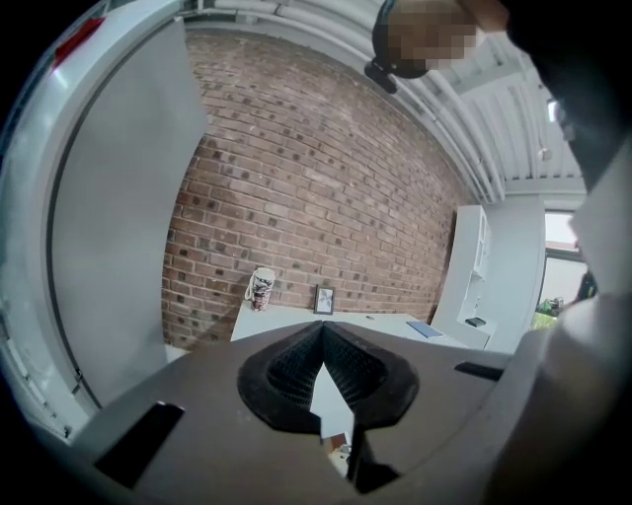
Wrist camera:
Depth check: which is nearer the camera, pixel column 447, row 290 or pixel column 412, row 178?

Pixel column 412, row 178.

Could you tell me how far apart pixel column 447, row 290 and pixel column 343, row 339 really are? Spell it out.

One hundred sixty-eight centimetres.

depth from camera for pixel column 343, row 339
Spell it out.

Eight centimetres.

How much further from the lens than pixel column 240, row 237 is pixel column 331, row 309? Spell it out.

Fifteen centimetres.

